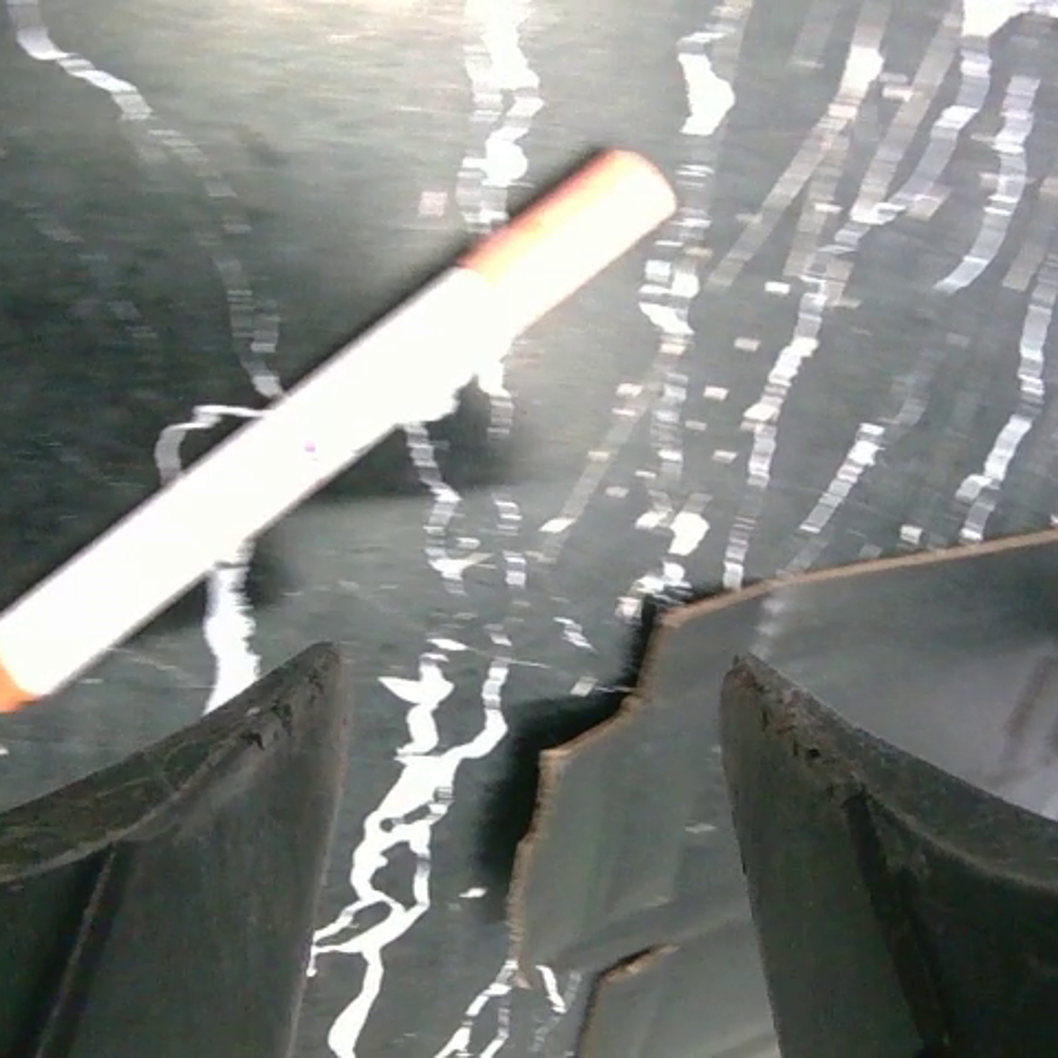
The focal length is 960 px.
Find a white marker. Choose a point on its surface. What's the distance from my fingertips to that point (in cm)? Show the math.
Where the fingertips would meet: pixel (529, 652), depth ≈ 14.9 cm
White marker: pixel (389, 384), depth ≈ 13.9 cm
Forward = object depth − fingertip depth = 13.9 − 14.9 = -1.0 cm
Right of the fingertips ≈ -2.0 cm
Down from the fingertips ≈ -4.0 cm
Total distance = √(forward² + right² + down²) = √((-1.0)² + (-2.0)² + (-4.0)²) = 4.6 cm
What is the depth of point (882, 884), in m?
0.078
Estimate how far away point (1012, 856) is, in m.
0.064
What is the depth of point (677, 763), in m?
0.237
